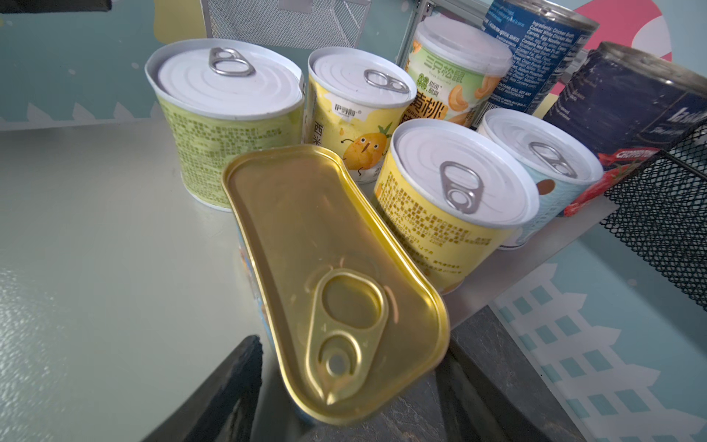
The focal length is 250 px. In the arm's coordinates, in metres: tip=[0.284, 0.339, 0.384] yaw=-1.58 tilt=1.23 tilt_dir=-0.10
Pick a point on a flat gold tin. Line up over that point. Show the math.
Flat gold tin: at (321, 260)
Going straight down, the gripper lands at: (344, 352)
Gap right in the image ≈ -0.014 m
Gap up in the image ≈ 0.021 m
Image right, in the arm's axes = (cos(yaw), sin(yaw)) = (cos(-1.58), sin(-1.58)) = (-0.009, -1.000)
Image up, in the arm's axes = (-sin(yaw), cos(yaw)) = (1.000, -0.009)
Move = gap right × image right + gap up × image up = -0.014 × (-0.009, -1.000) + 0.021 × (1.000, -0.009) = (0.021, 0.014) m
Target = tip + move = (0.284, 0.339) + (0.021, 0.014) = (0.305, 0.353) m
Distance to move = √(0.021² + 0.014²) = 0.025 m
Lined up before the move (within 0.02 m)? 0.025 ≥ 0.02, so no
